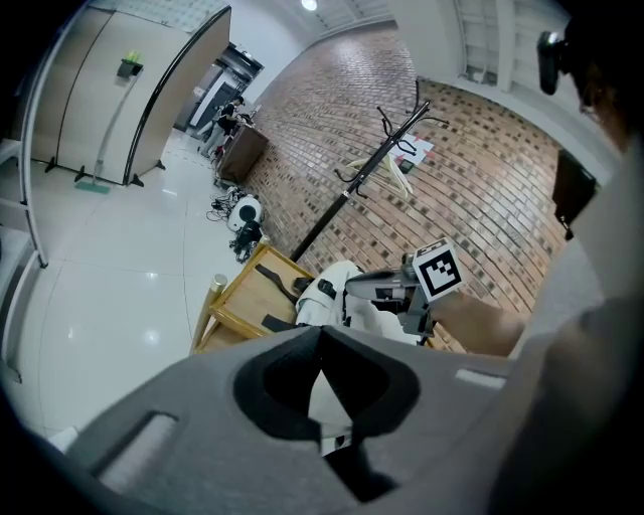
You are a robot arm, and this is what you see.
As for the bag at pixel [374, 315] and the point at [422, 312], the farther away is the bag at pixel [374, 315].
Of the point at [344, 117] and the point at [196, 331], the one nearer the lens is the point at [196, 331].
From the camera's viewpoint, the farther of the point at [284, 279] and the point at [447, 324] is the point at [284, 279].
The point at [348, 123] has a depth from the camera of 1210 millimeters.
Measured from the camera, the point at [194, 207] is 1340 millimeters away.
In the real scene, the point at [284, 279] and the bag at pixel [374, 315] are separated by 260 millimeters, point to point.
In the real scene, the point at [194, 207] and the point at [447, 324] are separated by 2061 millimeters, point to point.
